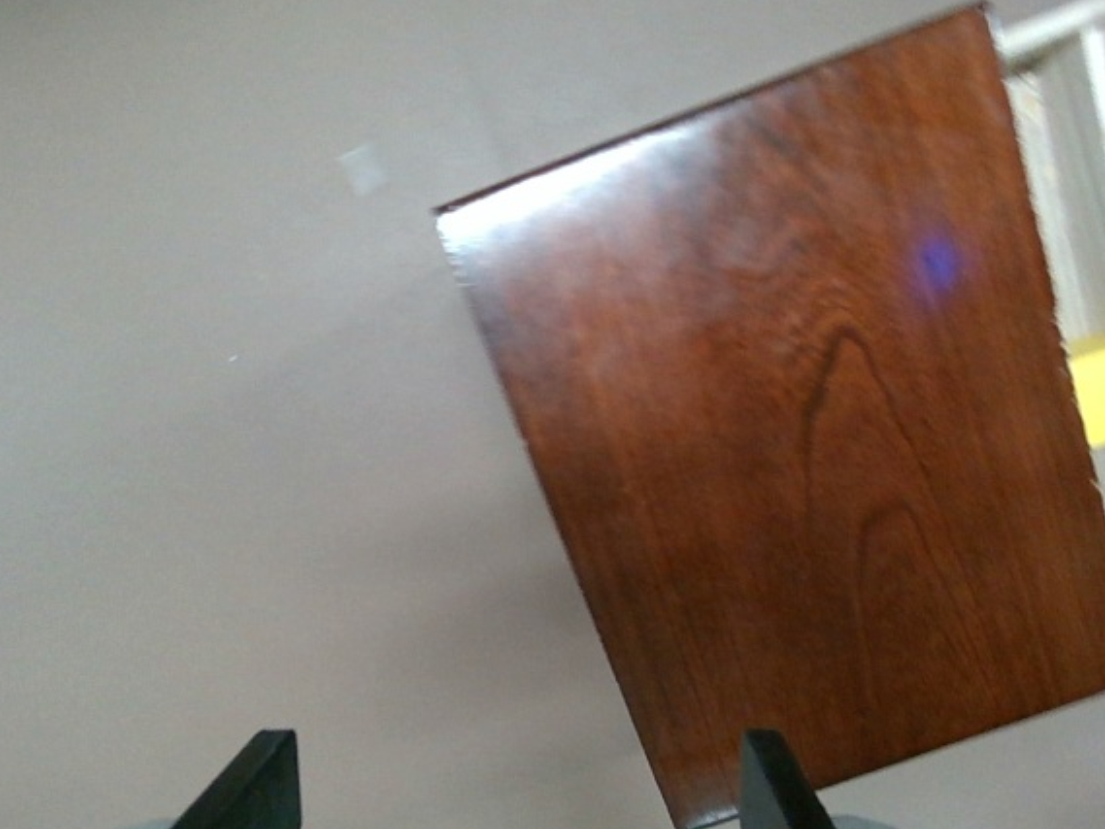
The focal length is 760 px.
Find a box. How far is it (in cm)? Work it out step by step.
Location: (795, 435)
Endpoints: (705, 106), (949, 744)
Span in the image = sqrt((949 - 705)^2 + (744 - 106)^2) = 683 px
Actual span: about 34.1 cm
Distance from the camera = focal length * actual span / span in the image = 760 * 34.1 / 683 = 37.9 cm
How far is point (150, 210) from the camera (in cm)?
53.3
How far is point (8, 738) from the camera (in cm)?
61.9
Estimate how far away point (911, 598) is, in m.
0.376
